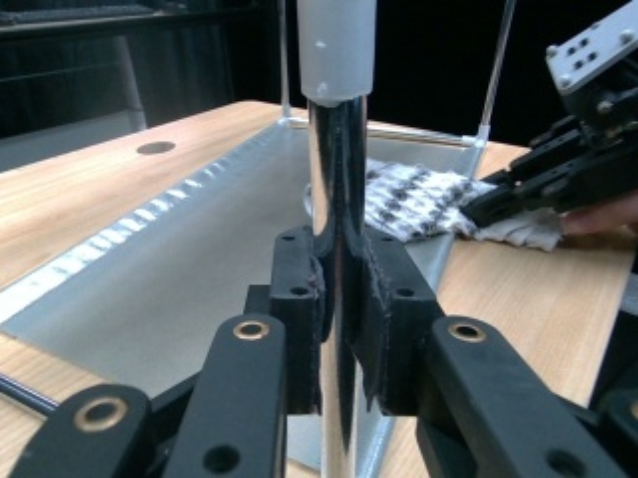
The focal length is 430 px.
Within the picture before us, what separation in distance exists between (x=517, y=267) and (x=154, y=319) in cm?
25.3

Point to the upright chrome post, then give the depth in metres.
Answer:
(337, 168), 0.086 metres

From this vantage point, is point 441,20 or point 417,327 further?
point 441,20

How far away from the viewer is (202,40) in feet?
6.85

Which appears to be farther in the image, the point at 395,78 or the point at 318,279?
the point at 395,78

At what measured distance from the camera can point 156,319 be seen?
27.0 cm

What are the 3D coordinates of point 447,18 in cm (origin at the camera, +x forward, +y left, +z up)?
(103.4, -30.0, 51.8)

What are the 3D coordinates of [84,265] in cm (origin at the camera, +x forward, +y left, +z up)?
(32.2, 18.1, -2.1)

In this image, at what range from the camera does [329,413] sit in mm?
100

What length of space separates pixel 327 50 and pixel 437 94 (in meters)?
1.13

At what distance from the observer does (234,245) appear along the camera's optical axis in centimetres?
34.7

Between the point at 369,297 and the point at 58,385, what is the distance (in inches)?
8.49

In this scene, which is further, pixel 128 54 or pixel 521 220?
pixel 128 54

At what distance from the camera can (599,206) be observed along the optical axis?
29.8 centimetres

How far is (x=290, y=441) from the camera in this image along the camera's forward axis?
0.20 m

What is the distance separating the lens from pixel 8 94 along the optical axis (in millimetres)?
1583

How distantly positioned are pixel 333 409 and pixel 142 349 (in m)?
0.18

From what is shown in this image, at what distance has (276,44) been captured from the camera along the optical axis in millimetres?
1453
